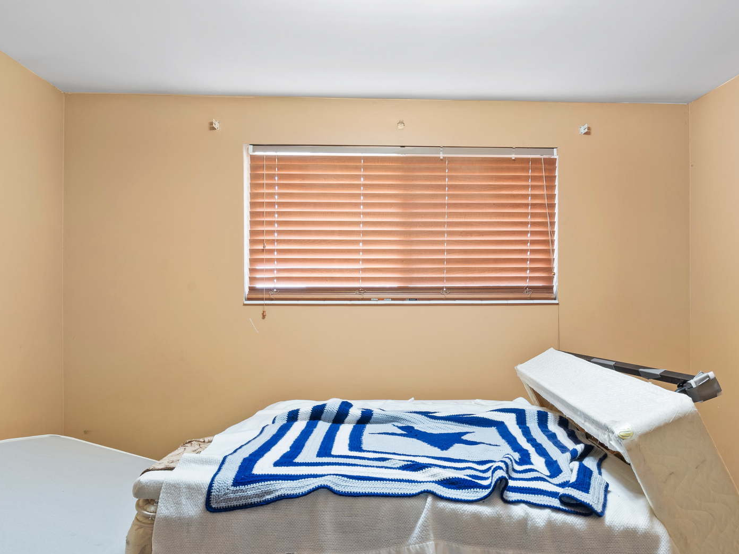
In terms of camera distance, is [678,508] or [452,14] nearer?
[678,508]

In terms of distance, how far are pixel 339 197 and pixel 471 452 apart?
179cm

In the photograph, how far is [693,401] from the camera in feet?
5.52

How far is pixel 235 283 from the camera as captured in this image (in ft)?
10.9

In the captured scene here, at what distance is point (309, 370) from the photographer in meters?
3.31

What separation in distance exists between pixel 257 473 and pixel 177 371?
5.90ft

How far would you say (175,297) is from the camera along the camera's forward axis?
3318mm

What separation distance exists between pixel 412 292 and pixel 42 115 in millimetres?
2130

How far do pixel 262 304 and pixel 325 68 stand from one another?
4.22 feet

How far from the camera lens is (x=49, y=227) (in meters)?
3.21

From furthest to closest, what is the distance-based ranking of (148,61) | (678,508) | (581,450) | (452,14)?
(148,61) → (452,14) → (581,450) → (678,508)

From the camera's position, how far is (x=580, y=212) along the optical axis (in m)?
3.33

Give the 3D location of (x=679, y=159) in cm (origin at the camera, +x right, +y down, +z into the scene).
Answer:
(180, -68, 336)

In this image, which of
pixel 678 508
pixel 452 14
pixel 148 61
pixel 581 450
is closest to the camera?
pixel 678 508

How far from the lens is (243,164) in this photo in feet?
11.0

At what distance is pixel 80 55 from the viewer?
2837 millimetres

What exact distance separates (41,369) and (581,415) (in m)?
2.68

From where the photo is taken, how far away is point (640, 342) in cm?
331

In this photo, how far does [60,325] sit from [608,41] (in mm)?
3091

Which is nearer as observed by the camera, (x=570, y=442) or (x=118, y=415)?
(x=570, y=442)

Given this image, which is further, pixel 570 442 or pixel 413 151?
pixel 413 151

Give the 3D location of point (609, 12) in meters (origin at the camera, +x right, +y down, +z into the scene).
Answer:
(0.94, -1.03, 2.30)

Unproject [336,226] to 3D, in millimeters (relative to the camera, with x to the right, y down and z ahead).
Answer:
(-179, -282, 3382)
